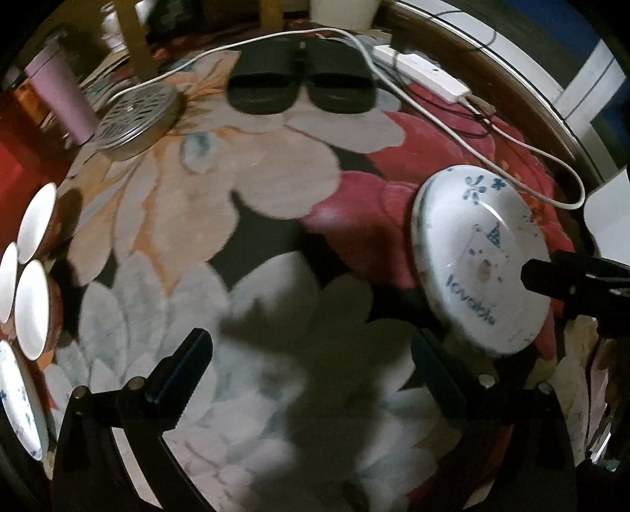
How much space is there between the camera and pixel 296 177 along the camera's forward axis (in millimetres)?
225

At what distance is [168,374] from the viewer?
2.78 inches

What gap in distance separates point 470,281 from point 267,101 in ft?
0.940

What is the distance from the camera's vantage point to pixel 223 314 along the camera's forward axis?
183 mm

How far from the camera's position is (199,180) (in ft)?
0.714

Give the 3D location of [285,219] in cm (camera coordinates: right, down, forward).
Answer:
(-2.5, -3.9, 21.1)

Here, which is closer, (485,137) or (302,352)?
(302,352)

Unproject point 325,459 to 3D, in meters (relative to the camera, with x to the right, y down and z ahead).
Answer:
(0.010, 0.163, 0.153)

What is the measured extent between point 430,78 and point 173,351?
0.505 meters

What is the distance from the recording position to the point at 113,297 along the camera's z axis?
0.577 feet

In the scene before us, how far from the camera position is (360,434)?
162 millimetres

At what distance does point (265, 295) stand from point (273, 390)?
0.077 m

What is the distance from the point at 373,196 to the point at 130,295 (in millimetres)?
252

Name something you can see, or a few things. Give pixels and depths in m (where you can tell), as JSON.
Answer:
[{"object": "printed plate", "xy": [478, 260], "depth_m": 0.198}, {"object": "floral carpet", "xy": [236, 205], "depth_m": 0.212}, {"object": "white cable", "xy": [438, 122]}]

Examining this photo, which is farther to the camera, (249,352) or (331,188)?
(331,188)

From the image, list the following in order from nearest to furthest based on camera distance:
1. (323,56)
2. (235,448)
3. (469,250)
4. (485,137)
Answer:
(235,448) < (469,250) < (323,56) < (485,137)

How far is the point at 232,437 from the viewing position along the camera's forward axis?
15.4cm

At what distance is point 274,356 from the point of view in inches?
6.99
